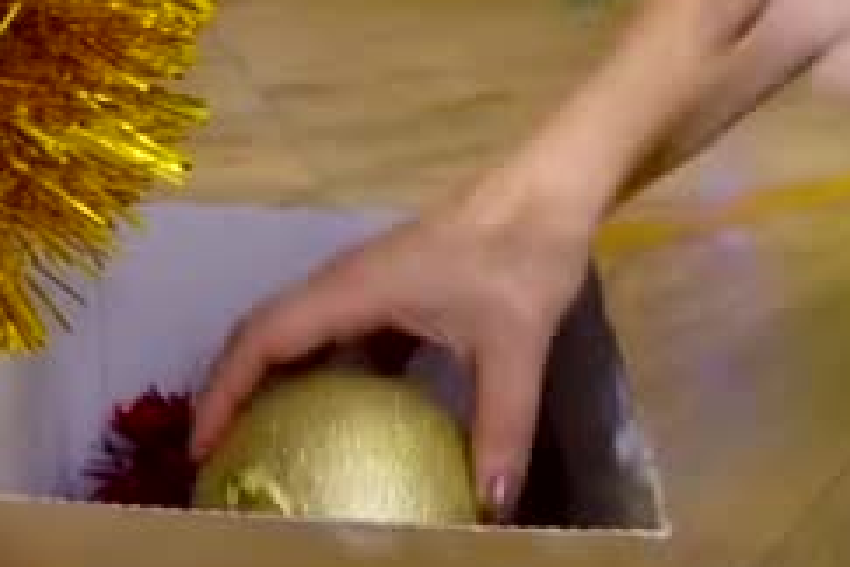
the shiny gold bauble distance to camera	106.2 centimetres
the shiny gold bauble long side	9.8 centimetres
